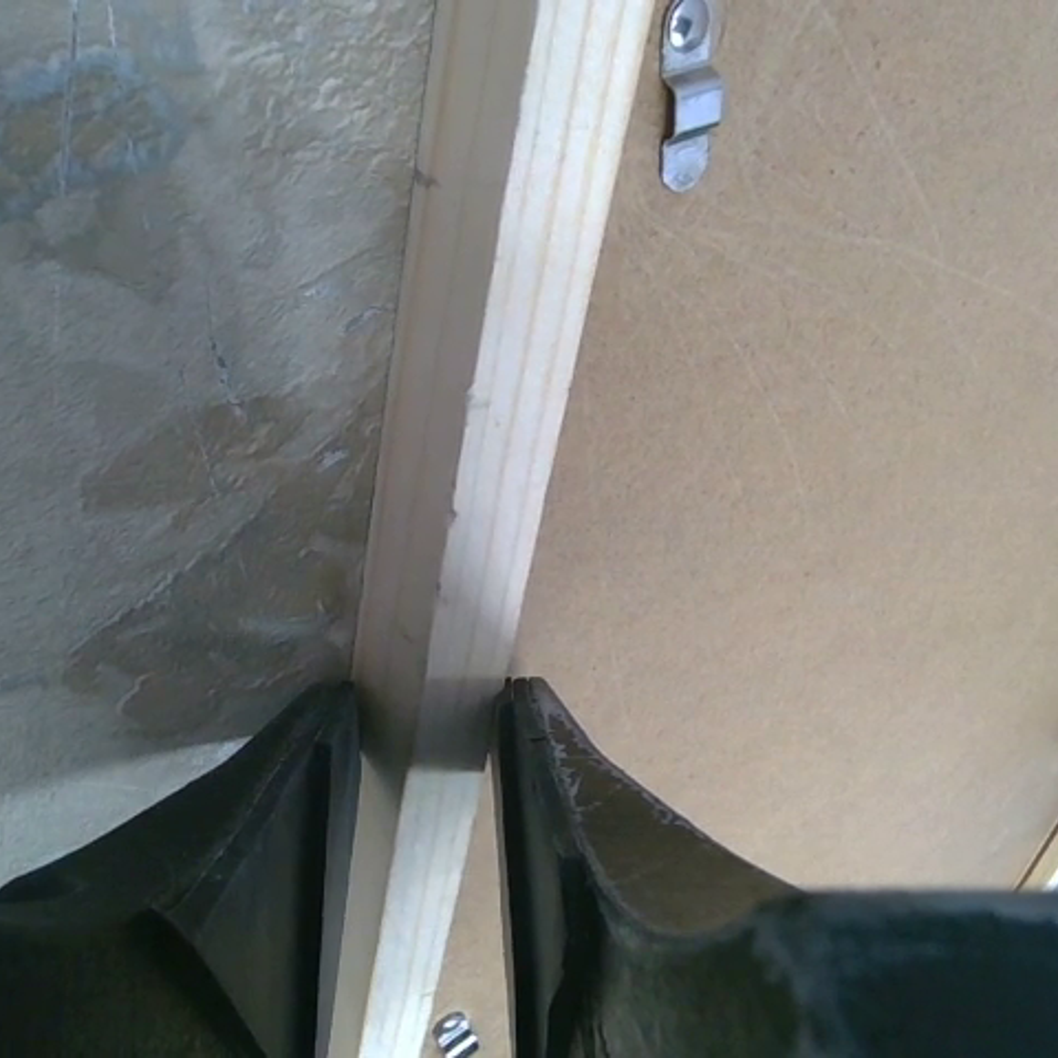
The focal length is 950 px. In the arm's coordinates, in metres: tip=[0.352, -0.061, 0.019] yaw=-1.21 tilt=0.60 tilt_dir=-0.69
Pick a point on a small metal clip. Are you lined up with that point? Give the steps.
Small metal clip: pixel (688, 76)
Where the gripper would land if lowered vertically: (429, 698)
Error right in the picture ≈ 0.042 m
Error up in the picture ≈ 0.086 m
Picture right, in the arm's axes = (cos(yaw), sin(yaw)) = (cos(-1.21), sin(-1.21)) = (0.353, -0.936)
Picture up, in the arm's axes = (-sin(yaw), cos(yaw)) = (0.936, 0.353)
Move = error right × picture right + error up × picture up = 0.042 × (0.353, -0.936) + 0.086 × (0.936, 0.353) = (0.095, -0.009) m
Goal = tip + move = (0.352, -0.061) + (0.095, -0.009) = (0.447, -0.070) m
Distance to move = √(0.095² + (-0.009)²) = 0.095 m
Lined up (within 0.02 m)? 0.095 ≥ 0.02, so no
